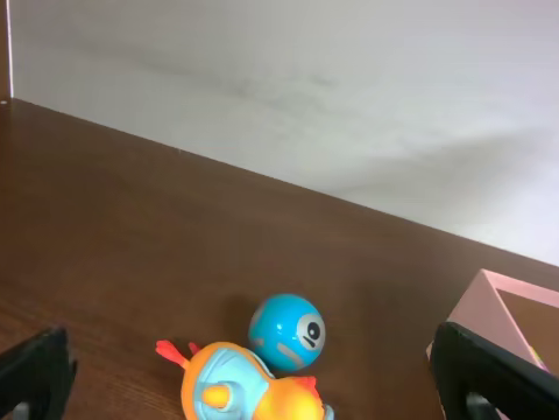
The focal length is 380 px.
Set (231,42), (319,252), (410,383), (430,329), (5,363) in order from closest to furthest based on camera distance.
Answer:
(5,363)
(410,383)
(430,329)
(319,252)
(231,42)

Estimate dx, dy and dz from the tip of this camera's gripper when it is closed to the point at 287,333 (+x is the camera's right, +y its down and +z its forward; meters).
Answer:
(0.012, 0.054, 0.175)

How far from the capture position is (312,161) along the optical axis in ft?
2.012

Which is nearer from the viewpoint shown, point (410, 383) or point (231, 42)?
point (410, 383)

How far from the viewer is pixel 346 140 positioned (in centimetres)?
59.2

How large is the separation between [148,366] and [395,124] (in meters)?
0.470

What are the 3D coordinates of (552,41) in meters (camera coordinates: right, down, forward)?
(0.350, -0.217, 0.504)

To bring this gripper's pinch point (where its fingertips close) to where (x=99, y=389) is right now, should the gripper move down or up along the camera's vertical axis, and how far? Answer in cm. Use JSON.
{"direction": "down", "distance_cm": 8.6}

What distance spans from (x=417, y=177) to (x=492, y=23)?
0.731 feet

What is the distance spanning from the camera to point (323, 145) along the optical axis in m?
0.601

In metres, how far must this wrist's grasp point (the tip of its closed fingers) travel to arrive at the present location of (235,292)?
0.278

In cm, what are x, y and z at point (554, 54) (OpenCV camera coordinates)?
(35.7, -20.2, 50.9)

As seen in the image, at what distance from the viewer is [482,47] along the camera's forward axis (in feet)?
1.696

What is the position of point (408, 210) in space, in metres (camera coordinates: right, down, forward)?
(0.206, 0.001, 0.622)

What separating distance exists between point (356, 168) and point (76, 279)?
43.3 cm

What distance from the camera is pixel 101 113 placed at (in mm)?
638

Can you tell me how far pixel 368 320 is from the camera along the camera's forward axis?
38.4cm

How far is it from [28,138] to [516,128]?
2.307 feet

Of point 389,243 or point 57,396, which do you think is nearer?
point 57,396

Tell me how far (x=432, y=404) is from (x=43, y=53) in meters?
0.741

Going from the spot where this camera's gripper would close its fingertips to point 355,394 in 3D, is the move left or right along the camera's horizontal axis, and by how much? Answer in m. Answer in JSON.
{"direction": "right", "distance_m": 0.067}

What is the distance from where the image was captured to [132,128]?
0.640 meters

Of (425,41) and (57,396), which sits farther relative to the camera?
(425,41)

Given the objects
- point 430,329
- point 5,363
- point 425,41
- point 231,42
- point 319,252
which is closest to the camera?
point 5,363

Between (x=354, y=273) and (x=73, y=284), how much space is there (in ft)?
0.975

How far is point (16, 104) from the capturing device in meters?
0.627

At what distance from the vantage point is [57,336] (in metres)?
0.086
